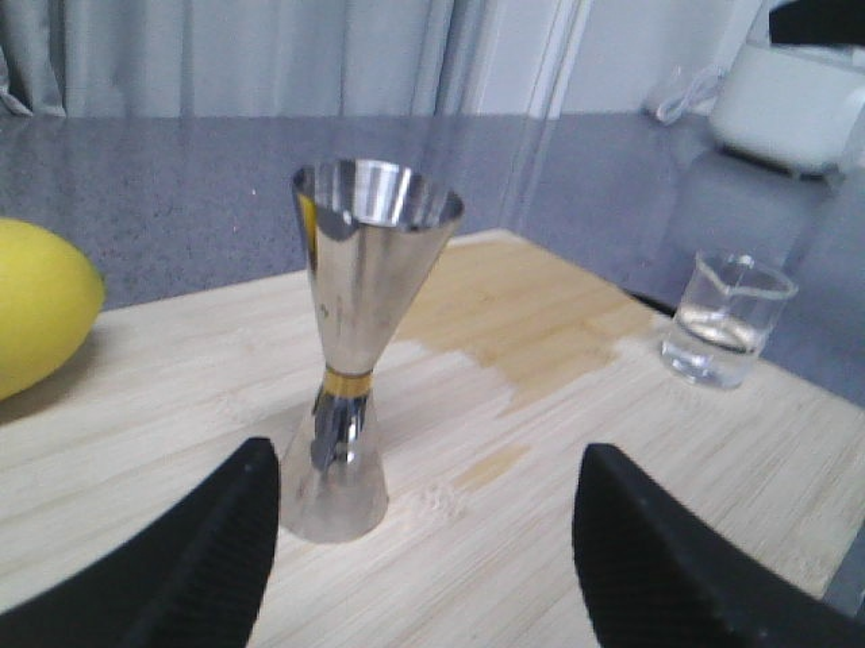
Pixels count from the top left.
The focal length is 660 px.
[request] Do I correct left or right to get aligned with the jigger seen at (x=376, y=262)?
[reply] I'd say left.
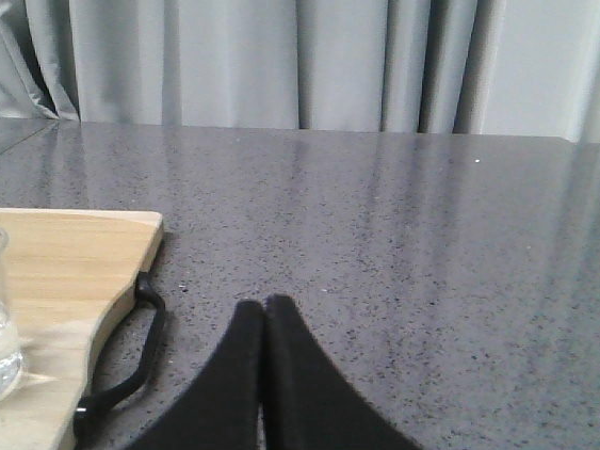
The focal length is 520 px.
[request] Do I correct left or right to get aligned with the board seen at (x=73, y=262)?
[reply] I'd say left.
